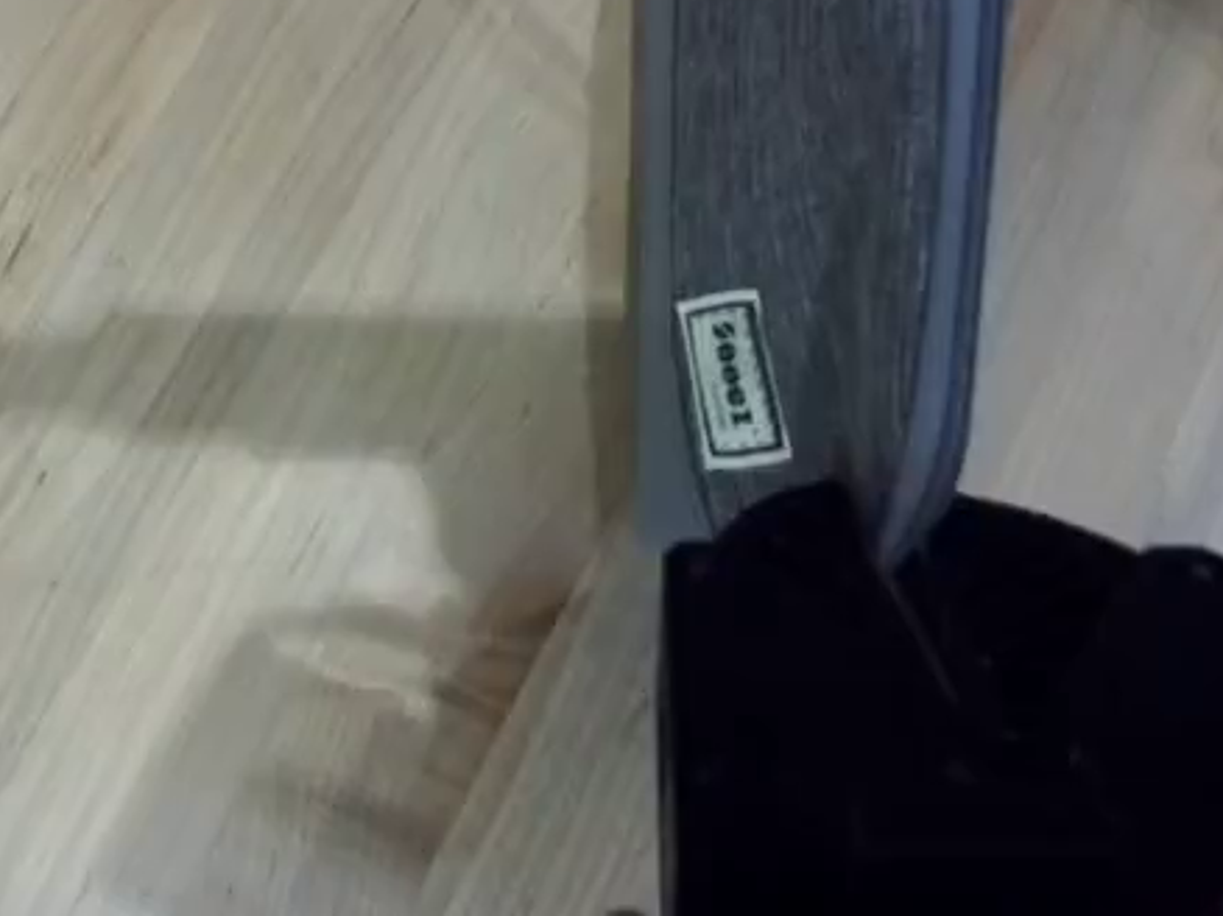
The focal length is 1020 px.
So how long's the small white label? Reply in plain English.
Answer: The span of the small white label along its longest direction is 3.5 cm.
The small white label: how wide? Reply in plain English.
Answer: In reality, the small white label is 1.7 cm wide.
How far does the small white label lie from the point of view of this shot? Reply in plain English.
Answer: From the lens, the small white label is about 20.1 cm away.
